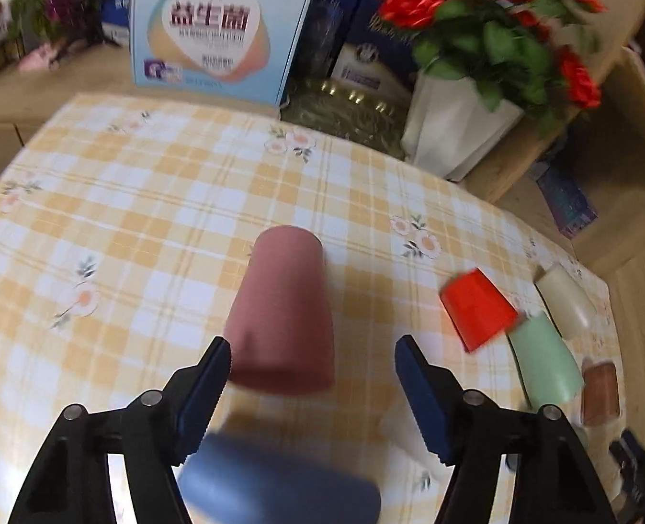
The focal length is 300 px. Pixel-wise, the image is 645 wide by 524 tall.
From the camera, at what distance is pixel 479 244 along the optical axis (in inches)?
13.81

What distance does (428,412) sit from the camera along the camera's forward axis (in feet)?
0.244

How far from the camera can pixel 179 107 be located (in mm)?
309

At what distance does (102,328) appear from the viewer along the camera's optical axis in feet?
0.545

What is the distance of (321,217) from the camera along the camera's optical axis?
0.283 m

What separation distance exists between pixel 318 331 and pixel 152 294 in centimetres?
13.1

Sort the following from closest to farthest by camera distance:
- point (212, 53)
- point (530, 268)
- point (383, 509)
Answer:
point (383, 509) → point (212, 53) → point (530, 268)

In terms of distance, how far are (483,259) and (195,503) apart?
380 mm

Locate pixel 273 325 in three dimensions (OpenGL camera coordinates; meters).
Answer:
(-0.025, -0.032, -0.146)

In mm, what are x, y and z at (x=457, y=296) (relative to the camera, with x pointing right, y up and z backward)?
(124, -32, -249)

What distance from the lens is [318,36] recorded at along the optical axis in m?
0.405

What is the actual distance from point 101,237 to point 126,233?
24mm

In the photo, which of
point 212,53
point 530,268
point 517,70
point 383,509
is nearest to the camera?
point 383,509

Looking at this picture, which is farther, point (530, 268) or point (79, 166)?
point (530, 268)

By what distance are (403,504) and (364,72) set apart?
65.9 cm

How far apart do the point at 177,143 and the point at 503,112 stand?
38.6cm

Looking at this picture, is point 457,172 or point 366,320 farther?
point 457,172

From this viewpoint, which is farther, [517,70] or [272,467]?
[517,70]

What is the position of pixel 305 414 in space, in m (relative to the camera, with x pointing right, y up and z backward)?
(-0.011, -0.107, -0.188)

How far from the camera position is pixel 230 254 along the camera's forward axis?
0.762 ft

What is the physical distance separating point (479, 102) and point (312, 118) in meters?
0.245

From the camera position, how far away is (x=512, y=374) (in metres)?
0.262

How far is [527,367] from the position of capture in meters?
0.245
